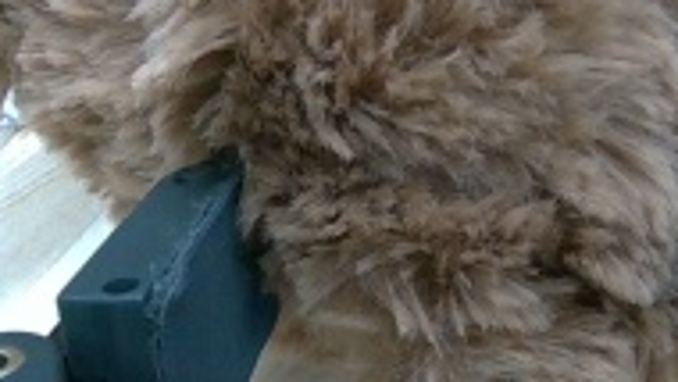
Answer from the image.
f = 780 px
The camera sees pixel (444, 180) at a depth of 92 millimetres.
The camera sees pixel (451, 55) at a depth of 88 millimetres.
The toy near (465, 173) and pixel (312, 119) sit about 19 millimetres from each other.
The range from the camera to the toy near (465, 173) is 91 millimetres.
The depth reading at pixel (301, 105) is 95 millimetres.
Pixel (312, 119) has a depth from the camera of 93 millimetres.
